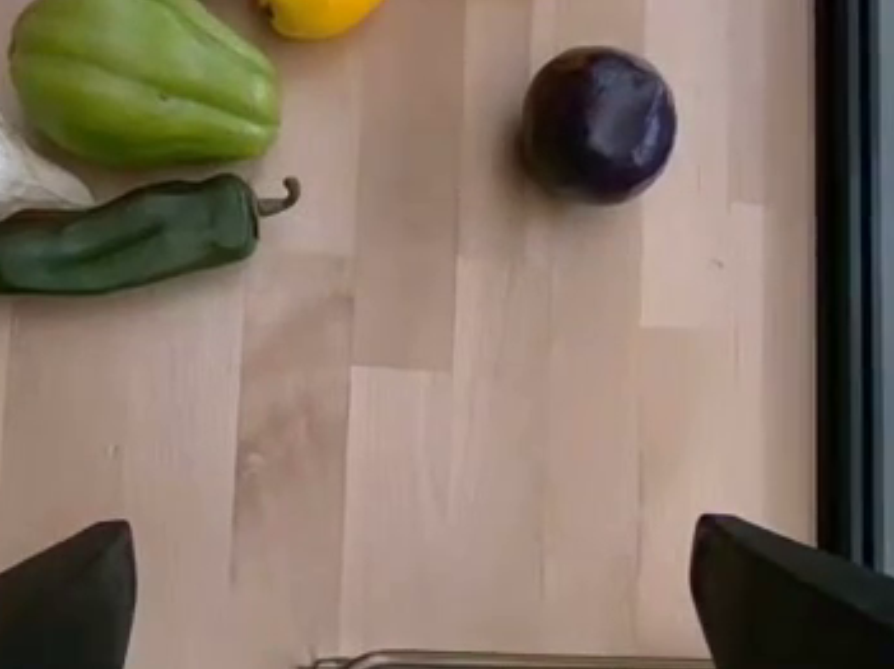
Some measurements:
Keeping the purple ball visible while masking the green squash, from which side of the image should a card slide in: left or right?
left
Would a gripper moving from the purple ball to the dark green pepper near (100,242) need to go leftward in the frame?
yes
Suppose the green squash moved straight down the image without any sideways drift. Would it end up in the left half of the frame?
yes
